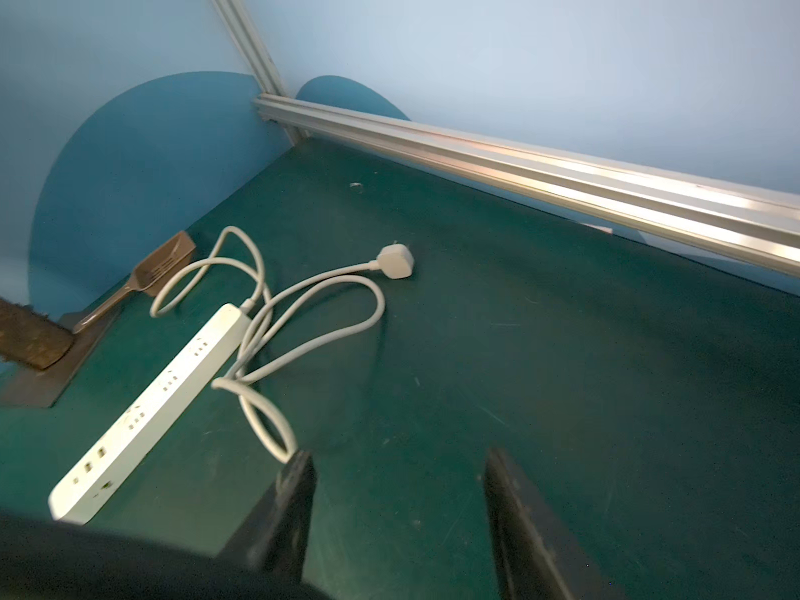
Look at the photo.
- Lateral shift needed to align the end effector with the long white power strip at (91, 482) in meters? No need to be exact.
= left: 0.29
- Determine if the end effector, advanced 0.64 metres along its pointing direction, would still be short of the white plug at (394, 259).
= No
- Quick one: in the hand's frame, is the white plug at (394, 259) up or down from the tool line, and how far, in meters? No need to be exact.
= down: 0.05
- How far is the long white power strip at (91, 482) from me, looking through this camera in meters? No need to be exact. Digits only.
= 0.32
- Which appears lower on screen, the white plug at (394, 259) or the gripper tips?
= The gripper tips
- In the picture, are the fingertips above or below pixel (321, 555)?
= Above
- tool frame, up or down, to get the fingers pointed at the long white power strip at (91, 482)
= down
